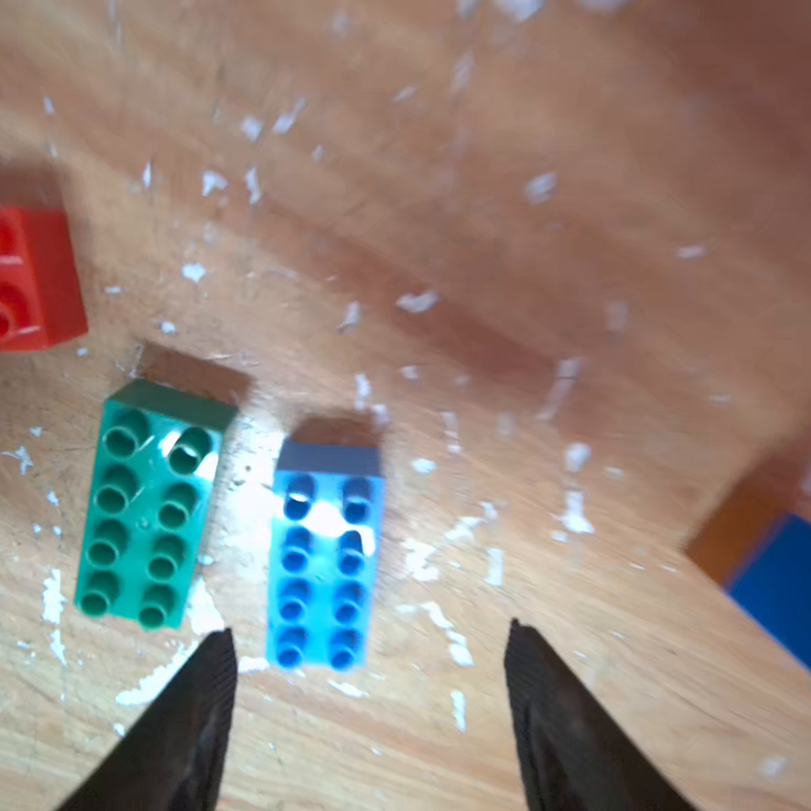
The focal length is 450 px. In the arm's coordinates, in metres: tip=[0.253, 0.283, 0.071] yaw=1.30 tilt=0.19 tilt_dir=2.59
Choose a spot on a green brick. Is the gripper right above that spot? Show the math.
Green brick: at (162, 426)
Going straight down, the gripper lands at: (367, 539)
Gap right in the image ≈ -0.055 m
Gap up in the image ≈ 0.034 m
Image right, in the arm's axes = (cos(yaw), sin(yaw)) = (cos(1.30), sin(1.30)) = (0.267, 0.964)
Image up, in the arm's axes = (-sin(yaw), cos(yaw)) = (-0.964, 0.267)
Move = gap right × image right + gap up × image up = -0.055 × (0.267, 0.964) + 0.034 × (-0.964, 0.267) = (-0.047, -0.044) m
Target = tip + move = (0.253, 0.283) + (-0.047, -0.044) = (0.206, 0.239) m
Distance to move = √((-0.047)² + (-0.044)²) = 0.064 m
Lined up (within 0.02 m)? 0.064 ≥ 0.02, so no
